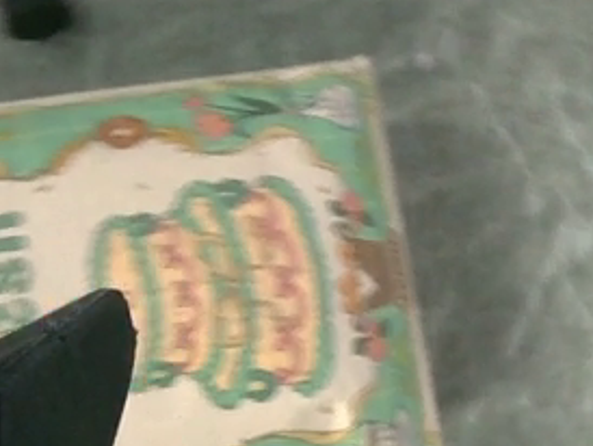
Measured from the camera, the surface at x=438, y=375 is 483 millimetres away.
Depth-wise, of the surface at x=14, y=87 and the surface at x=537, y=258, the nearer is the surface at x=537, y=258.
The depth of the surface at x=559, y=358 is 469 millimetres.
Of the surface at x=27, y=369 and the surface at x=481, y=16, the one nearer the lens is the surface at x=27, y=369.
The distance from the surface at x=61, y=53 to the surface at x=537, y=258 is 317 millimetres.
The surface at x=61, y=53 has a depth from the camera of 546 millimetres.
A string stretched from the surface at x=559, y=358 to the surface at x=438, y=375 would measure 70 millimetres.
